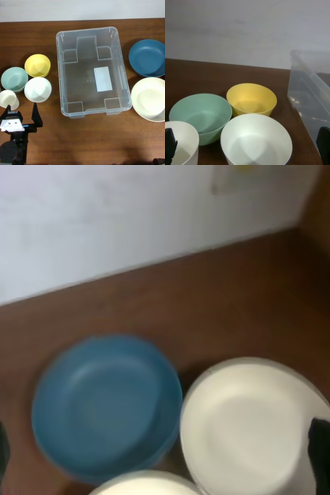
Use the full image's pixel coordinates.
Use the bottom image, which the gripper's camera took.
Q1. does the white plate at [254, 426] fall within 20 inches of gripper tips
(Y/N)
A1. Y.

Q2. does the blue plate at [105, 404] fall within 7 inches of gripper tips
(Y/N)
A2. N.

